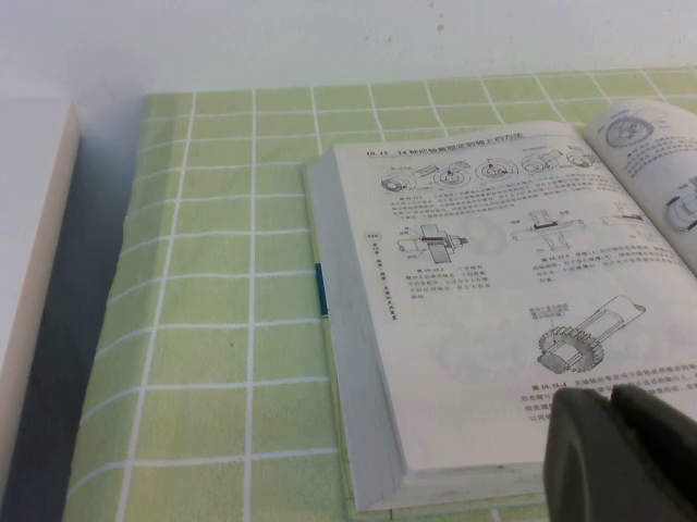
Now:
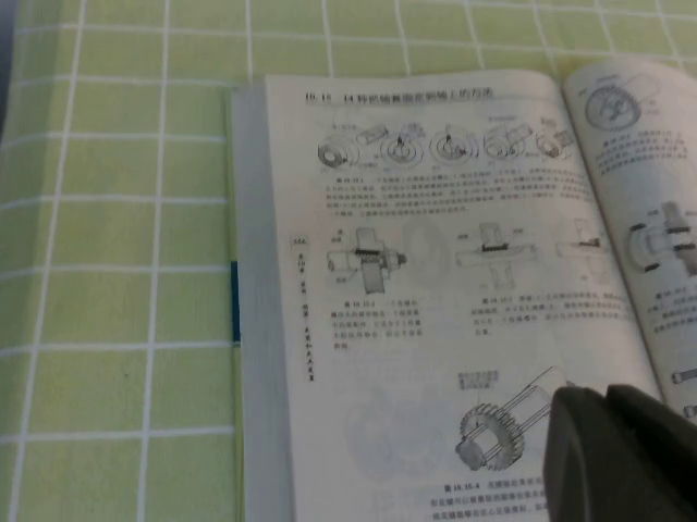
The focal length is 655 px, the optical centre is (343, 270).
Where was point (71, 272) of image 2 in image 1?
[184, 280]
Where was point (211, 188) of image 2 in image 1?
[295, 223]
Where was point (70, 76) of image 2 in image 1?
[181, 168]
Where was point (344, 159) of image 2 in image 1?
[404, 186]
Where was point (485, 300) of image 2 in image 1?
[544, 259]
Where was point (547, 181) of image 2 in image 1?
[583, 180]
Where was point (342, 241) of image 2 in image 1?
[409, 233]
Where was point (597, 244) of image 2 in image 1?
[639, 217]
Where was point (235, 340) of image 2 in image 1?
[323, 314]
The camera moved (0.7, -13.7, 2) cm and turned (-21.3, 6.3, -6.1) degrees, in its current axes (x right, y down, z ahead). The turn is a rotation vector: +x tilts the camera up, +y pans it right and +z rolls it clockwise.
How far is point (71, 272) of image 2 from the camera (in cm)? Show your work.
Match in image 1: (184, 280)
Lens distortion: small
Corrected for the turn = (184, 280) rotated by (21.3, -6.3, 6.1) degrees = (103, -2)
Parallax in y = -2 - 272 = -274 px
Pixels from centre = -2 - 270 = -272 px
Depth = (focal length * move down - pixels from centre * move ahead) / parallax = (655 * (-13.7) - (-272) * 2) / (-274) = (-8973.5 - (-544)) / (-274) = -8429.5 / (-274) = 30.8 cm
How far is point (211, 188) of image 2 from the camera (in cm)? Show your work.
Match in image 1: (295, 223)
Lens distortion: small
Corrected for the turn = (295, 223) rotated by (21.3, -6.3, 6.1) degrees = (232, -54)
Parallax in y = -54 - 188 = -242 px
Pixels from centre = -54 - 270 = -324 px
Depth = (focal length * move down - pixels from centre * move ahead) / parallax = (655 * (-13.7) - (-324) * 2) / (-242) = (-8973.5 - (-648)) / (-242) = -8325.5 / (-242) = 34.4 cm
